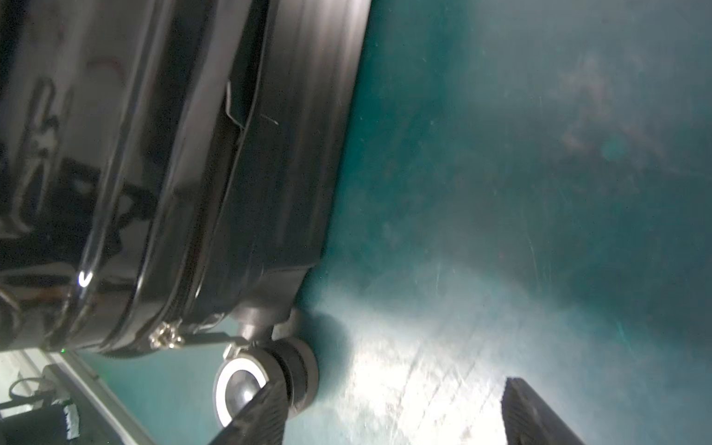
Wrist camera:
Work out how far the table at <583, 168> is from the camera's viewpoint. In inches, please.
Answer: 6.8 in, roughly.
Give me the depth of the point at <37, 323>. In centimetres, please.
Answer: The camera is 13.2 cm from the point at <37, 323>.
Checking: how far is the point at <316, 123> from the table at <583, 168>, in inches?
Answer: Estimated: 6.7 in.
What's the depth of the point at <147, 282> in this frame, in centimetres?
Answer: That's 14.8 cm.
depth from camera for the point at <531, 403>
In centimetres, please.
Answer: It's roughly 8.4 cm from the lens.
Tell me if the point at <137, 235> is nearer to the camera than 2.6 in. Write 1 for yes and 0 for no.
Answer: 0
